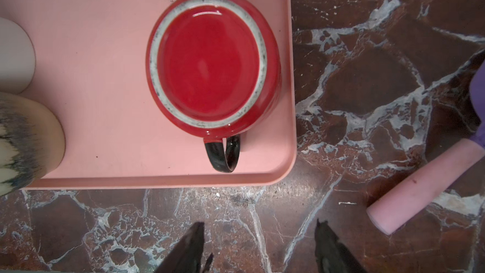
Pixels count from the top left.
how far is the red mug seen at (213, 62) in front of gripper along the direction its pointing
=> 5.0 cm forward.
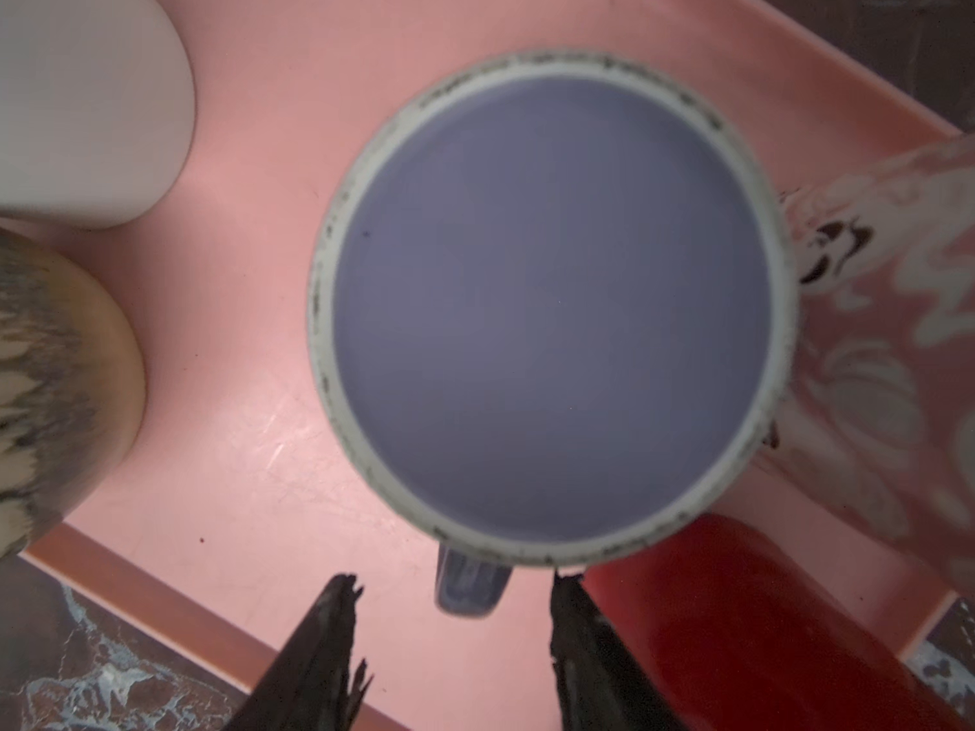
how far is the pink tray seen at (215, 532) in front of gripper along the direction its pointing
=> 5.7 cm forward.
